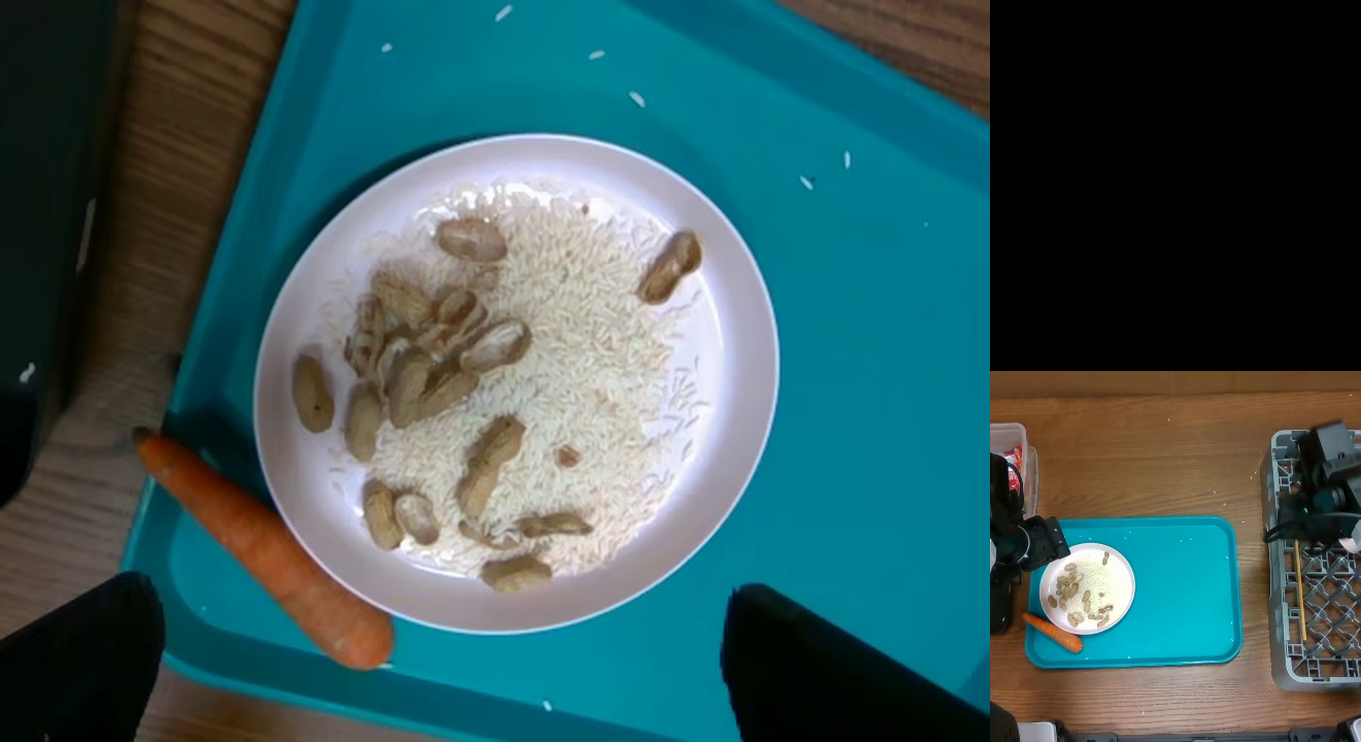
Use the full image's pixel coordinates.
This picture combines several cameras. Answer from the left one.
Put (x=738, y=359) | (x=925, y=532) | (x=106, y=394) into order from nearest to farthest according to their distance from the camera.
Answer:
1. (x=106, y=394)
2. (x=738, y=359)
3. (x=925, y=532)

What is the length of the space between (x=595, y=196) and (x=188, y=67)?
13.7cm

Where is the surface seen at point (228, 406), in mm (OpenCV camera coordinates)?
(-96, 13, 233)

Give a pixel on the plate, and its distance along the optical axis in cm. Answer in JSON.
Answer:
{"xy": [752, 382], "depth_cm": 25.5}

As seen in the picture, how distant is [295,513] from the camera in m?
0.231

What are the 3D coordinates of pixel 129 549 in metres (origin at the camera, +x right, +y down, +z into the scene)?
(-0.132, 0.064, 0.230)

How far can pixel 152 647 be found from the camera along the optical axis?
0.089 meters

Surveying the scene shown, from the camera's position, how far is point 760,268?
0.844 ft

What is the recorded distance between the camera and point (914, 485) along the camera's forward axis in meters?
0.305

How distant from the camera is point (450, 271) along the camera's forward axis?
0.742 ft

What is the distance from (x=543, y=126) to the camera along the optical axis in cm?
22.5

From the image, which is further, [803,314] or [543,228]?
[803,314]

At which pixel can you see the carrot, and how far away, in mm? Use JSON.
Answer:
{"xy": [260, 555], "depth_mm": 226}

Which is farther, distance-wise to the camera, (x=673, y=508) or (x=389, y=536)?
(x=673, y=508)

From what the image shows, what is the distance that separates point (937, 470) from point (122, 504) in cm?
33.9

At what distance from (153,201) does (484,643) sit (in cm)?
21.9

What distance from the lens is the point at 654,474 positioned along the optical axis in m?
0.270

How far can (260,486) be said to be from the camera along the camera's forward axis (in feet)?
0.799

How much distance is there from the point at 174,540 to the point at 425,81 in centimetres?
19.0
